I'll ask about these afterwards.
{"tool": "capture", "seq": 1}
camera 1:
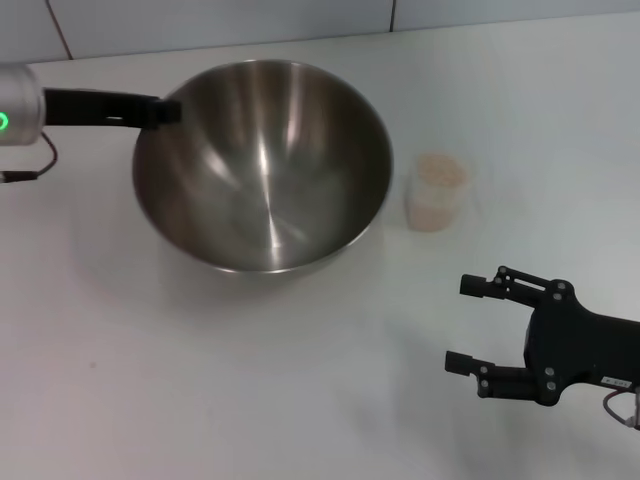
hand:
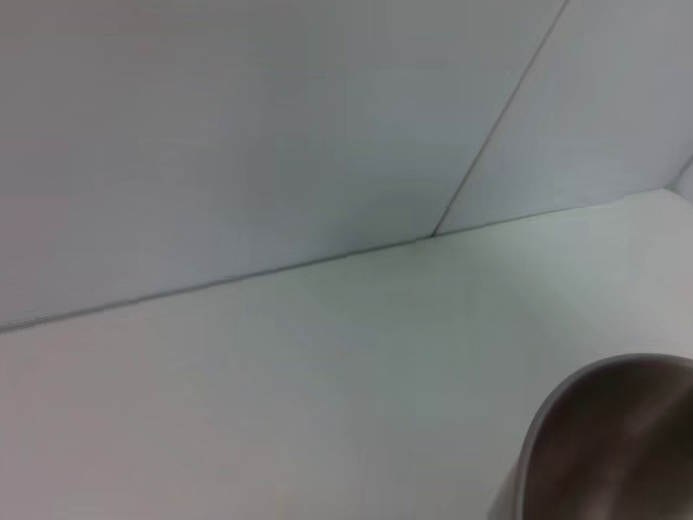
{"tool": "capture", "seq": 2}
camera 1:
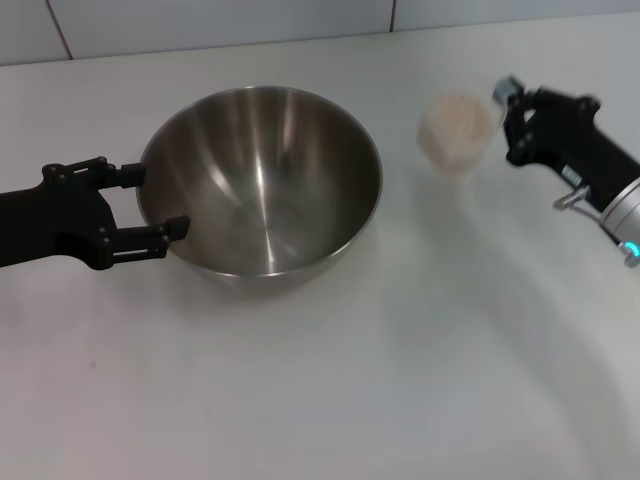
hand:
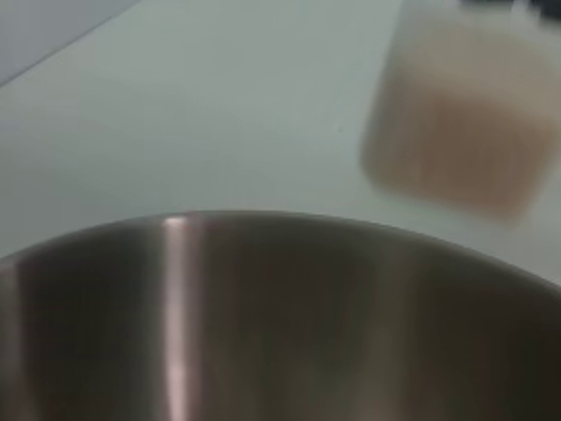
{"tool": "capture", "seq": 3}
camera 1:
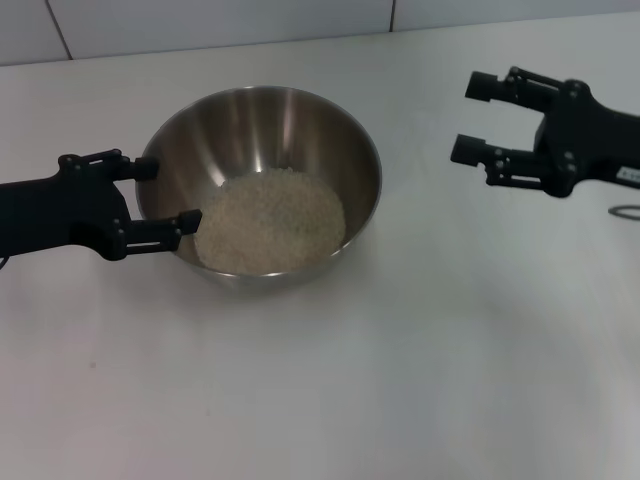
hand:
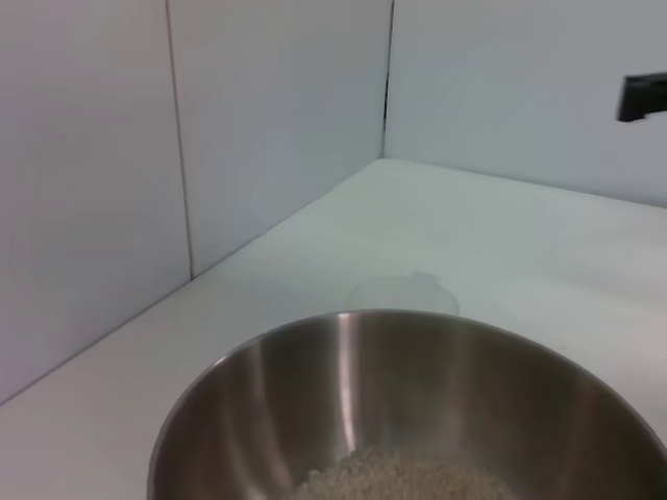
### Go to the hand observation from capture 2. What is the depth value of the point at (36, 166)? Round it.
57 cm

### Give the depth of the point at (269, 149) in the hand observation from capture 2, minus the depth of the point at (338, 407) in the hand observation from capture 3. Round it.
23 cm

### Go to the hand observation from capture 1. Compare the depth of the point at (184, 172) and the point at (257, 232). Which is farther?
the point at (257, 232)

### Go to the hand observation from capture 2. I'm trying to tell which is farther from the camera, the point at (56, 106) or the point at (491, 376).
the point at (56, 106)

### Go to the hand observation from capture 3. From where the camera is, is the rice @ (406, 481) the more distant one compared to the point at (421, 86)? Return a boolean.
false

